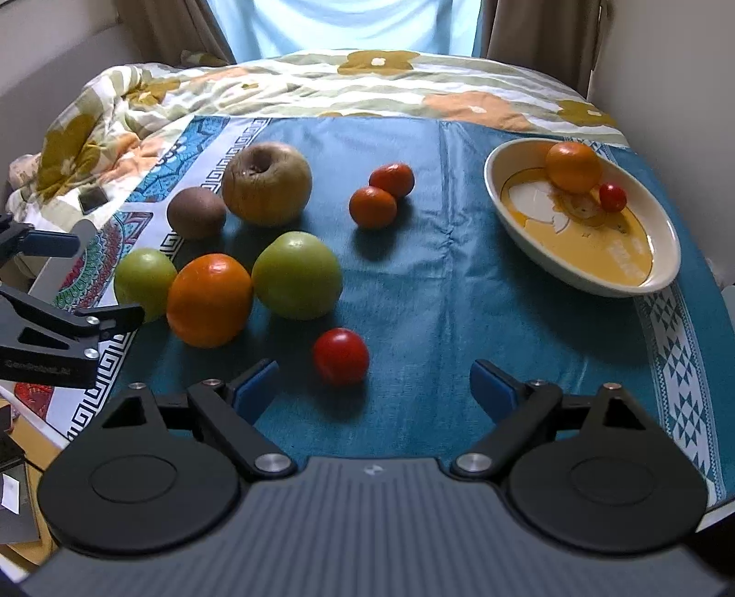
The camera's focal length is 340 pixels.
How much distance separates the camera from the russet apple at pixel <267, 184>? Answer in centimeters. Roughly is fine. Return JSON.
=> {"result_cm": 24}
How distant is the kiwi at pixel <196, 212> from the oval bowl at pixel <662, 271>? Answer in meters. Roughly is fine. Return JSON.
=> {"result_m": 0.39}
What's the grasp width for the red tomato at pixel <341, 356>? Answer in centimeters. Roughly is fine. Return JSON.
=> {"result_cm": 3}
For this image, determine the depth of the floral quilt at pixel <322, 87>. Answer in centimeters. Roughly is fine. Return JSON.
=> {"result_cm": 94}
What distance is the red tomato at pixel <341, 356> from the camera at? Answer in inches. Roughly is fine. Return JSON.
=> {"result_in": 7}
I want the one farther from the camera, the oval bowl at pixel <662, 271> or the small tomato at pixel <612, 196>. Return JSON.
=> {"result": "small tomato"}
